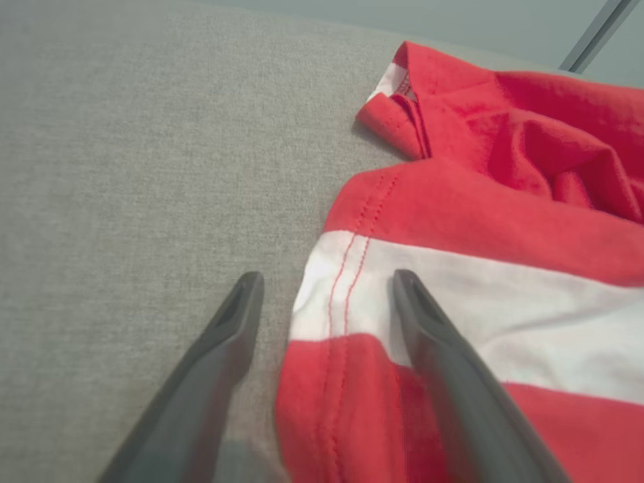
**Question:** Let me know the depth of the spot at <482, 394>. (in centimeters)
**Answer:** 6.3 centimeters

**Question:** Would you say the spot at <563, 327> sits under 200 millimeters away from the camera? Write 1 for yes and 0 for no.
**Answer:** 1

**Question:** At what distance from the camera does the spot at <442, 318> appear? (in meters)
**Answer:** 0.082 meters

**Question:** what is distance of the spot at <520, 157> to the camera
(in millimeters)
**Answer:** 132 millimeters

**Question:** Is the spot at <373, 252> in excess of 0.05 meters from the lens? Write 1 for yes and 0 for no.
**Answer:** 1

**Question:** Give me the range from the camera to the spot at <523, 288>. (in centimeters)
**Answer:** 9.8 centimeters

